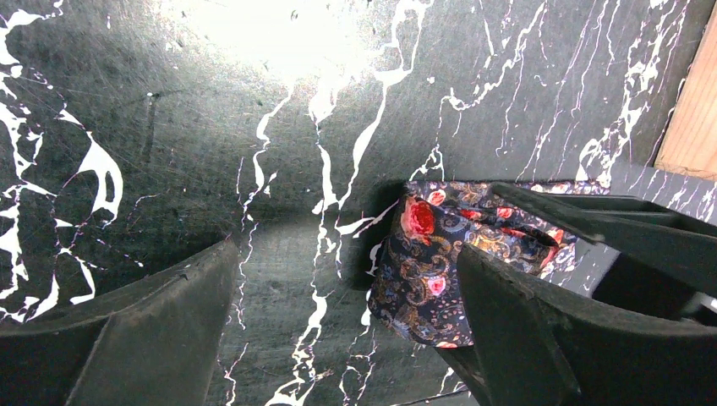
Using depth, how far is pixel (495, 278) from pixel (96, 30)?
A. 0.082 metres B. 0.145 metres
B. 0.145 metres

Is pixel (473, 310) nearer to the camera than pixel (473, 376), or the other way round?
A. pixel (473, 310) B. pixel (473, 376)
A. pixel (473, 310)

Which one is closer to the lens, pixel (495, 278) or pixel (644, 166), in this image?
A. pixel (495, 278) B. pixel (644, 166)
A. pixel (495, 278)

